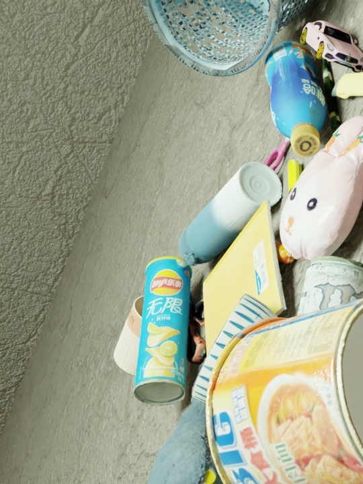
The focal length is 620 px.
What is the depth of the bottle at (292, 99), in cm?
72.3
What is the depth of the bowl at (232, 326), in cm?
62.0
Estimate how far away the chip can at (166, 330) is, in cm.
88.3
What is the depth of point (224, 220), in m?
0.82
